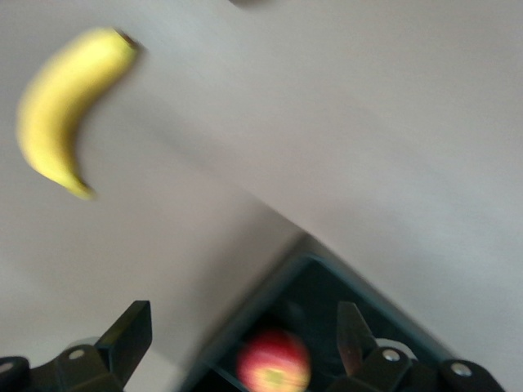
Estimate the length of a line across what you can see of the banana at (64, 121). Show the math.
True size ≈ 17.3 cm
Opposite edges: (47, 177), (93, 29)
Apparent size = √((93 − 47)² + (177 − 29)²) = 155 px
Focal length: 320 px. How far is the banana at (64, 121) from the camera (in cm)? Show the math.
Distance from the camera = focal length × true size ÷ apparent size = 320 × 17.3 ÷ 155 = 35.7 cm
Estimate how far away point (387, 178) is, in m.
0.354
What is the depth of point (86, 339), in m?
0.424
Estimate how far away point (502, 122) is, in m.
0.333
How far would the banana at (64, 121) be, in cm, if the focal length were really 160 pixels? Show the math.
Distance from the camera = focal length × true size ÷ apparent size = 160 × 17.3 ÷ 155 = 17.9 cm
